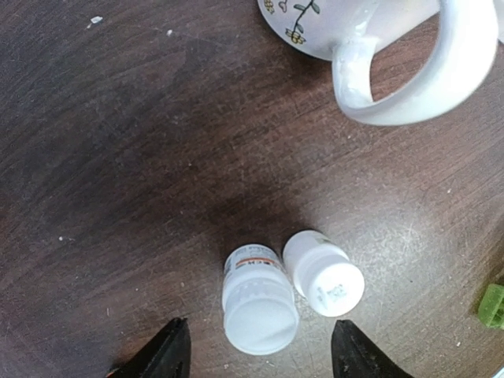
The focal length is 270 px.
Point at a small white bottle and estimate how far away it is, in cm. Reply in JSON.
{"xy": [324, 276], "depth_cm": 10.3}
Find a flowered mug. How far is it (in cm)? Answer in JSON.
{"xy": [343, 31], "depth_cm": 9.6}
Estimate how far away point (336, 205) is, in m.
0.150
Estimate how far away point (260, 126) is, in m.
0.141
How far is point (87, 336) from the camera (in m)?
0.147
